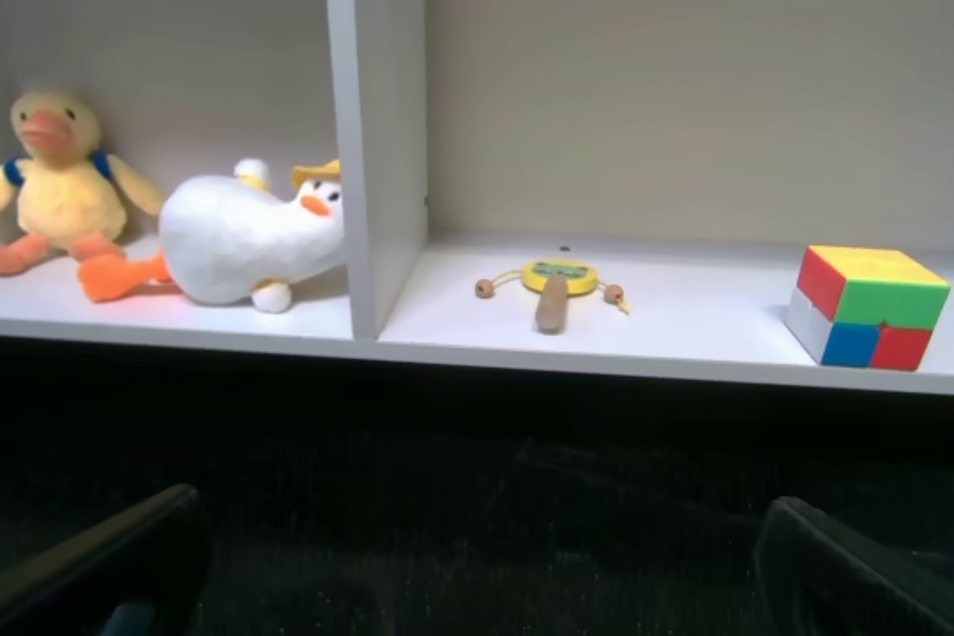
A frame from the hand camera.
| TCP proximity winner the cube near x=870, y=304 vs the yellow duck near x=53, y=177 | the cube |
